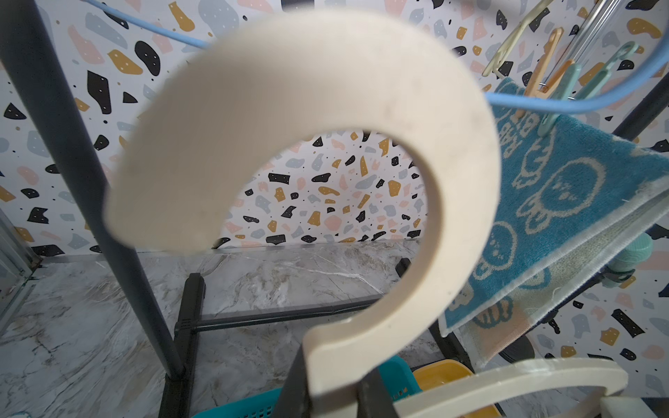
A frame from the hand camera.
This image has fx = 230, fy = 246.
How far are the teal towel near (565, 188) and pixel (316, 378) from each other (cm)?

26.2 cm

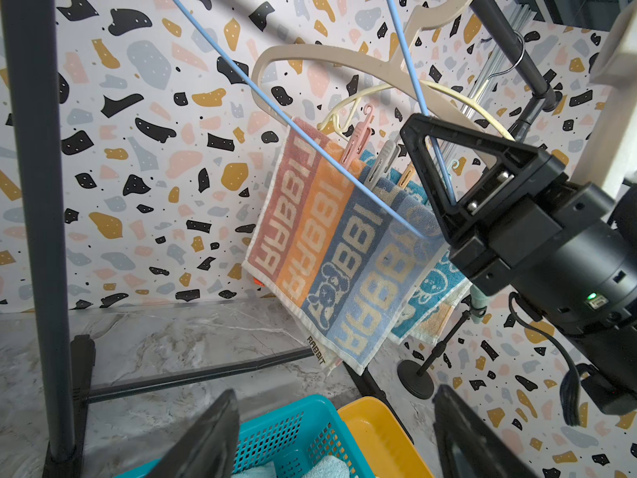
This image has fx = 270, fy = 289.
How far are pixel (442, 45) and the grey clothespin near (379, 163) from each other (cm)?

53.2 cm

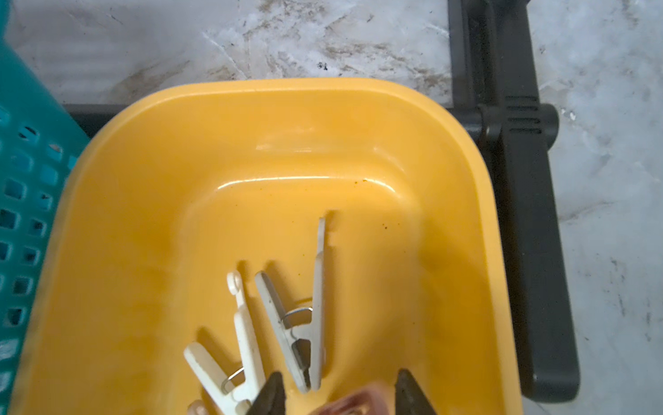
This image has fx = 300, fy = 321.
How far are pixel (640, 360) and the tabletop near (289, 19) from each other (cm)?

27.7 cm

